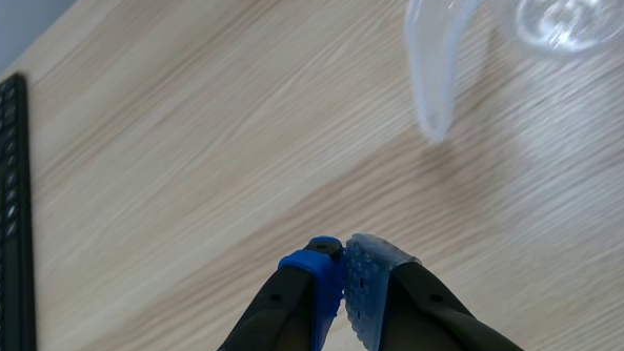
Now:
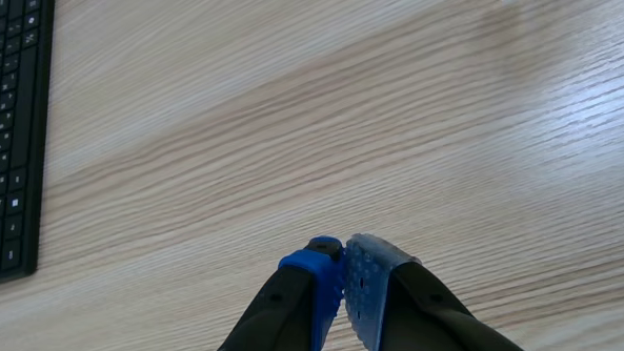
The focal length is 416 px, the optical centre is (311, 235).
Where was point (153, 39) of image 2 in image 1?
[125, 213]
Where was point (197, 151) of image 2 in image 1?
[183, 320]
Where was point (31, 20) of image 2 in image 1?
[10, 212]
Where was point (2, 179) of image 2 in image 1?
out of view
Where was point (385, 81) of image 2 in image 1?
[347, 227]
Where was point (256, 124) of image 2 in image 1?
[234, 285]
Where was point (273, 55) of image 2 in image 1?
[238, 215]
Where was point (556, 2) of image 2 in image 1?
[481, 134]
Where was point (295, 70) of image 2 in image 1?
[261, 228]
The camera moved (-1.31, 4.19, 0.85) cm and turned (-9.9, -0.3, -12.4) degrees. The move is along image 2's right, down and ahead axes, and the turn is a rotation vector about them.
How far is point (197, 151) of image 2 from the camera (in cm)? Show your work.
Match in image 1: (183, 320)
Lens distortion: small
Without the rotation = (183, 320) rotated by (9.9, 0.3, 12.4) degrees = (180, 219)
Disparity in y = 219 − 151 = 68 px
Pixels from centre = 219 − 235 = -16 px
Depth = (focal length × move down − pixels from centre × move ahead) / disparity = (416 × 4.19 − (-16) × 0.85) / 68 = (1743.04 − (-13.6)) / 68 = 1756.64 / 68 = 25.8 cm
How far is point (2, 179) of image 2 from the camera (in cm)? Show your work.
Match in image 1: out of view, so can't triangulate
Depth by eye ≈ 30.7 cm
